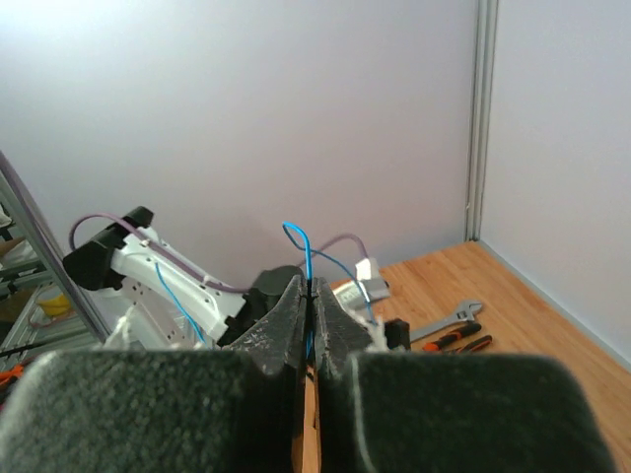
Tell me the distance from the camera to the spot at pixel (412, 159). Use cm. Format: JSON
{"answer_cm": 93.9}
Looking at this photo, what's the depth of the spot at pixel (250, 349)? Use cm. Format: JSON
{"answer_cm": 7.9}
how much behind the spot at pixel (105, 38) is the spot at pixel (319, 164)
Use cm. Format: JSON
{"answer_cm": 21.5}
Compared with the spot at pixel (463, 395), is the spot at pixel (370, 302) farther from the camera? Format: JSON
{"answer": true}
